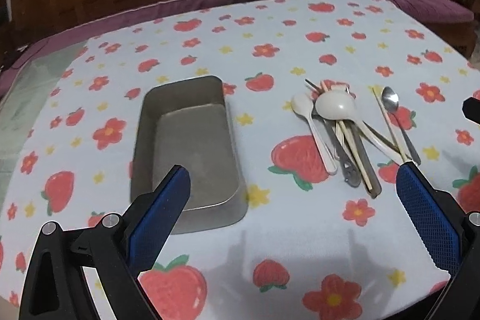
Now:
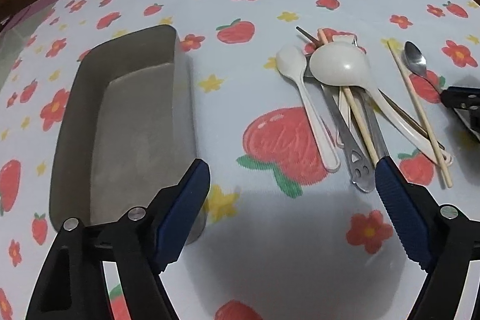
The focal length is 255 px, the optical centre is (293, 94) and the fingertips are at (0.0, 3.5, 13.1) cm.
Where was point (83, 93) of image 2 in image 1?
[146, 123]
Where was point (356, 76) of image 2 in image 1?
[348, 113]
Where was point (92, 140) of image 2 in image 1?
[152, 157]
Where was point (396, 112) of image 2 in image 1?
[376, 136]
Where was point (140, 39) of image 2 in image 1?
[192, 85]
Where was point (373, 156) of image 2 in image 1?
[359, 164]
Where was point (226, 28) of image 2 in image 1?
[252, 79]
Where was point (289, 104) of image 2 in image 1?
[302, 133]
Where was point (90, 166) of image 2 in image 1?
[152, 176]
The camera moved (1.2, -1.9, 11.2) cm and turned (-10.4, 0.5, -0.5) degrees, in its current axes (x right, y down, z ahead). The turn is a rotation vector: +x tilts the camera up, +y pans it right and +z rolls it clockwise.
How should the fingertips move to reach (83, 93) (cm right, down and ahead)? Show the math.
In image 1: (146, 123)
Lens distortion: too large to triangulate
Depth ~ 20.1 cm
Right of the camera ~ -22.1 cm
Down from the camera ~ -0.1 cm
From the fingertips = (right, down, depth) - fingertips = (-22.1, -0.1, 20.1) - (0.0, 3.5, 13.1) = (-22.1, -3.6, 7.0) cm
Would closing now pinch that exact spot? no
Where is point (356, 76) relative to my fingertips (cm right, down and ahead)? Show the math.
In image 1: (348, 113)
Lens distortion: too large to triangulate
Depth ~ 22.7 cm
Right of the camera ~ 5.8 cm
Down from the camera ~ -1.6 cm
From the fingertips = (right, down, depth) - fingertips = (5.8, -1.6, 22.7) - (0.0, 3.5, 13.1) = (5.8, -5.1, 9.6) cm
Would closing now pinch that exact spot? no
